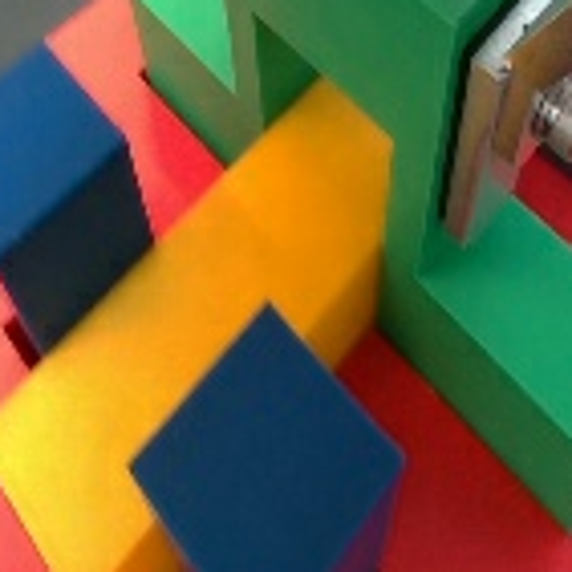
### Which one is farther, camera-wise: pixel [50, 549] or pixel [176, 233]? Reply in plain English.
Pixel [176, 233] is further away.

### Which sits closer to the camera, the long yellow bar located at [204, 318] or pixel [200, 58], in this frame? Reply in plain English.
I'd say the long yellow bar located at [204, 318].

